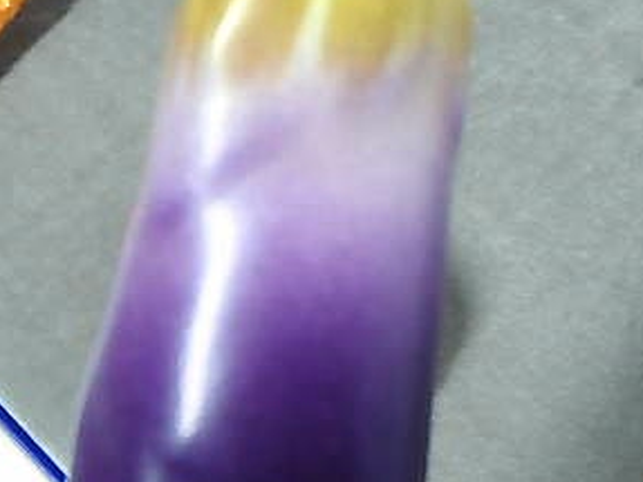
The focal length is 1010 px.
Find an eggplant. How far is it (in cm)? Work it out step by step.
Pixel: (267, 420)
Edges: (109, 320), (436, 340)
Size in the image = sqrt((436 - 109)^2 + (340 - 320)^2) = 328 px
True size: about 3.4 cm
Depth = focal length * true size / size in the image = 1010 * 3.4 / 328 = 10.5 cm
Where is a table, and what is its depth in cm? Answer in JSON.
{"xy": [614, 353], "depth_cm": 35.9}
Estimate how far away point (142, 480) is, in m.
0.098
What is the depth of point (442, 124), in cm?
10.3
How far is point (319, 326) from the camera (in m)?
0.096
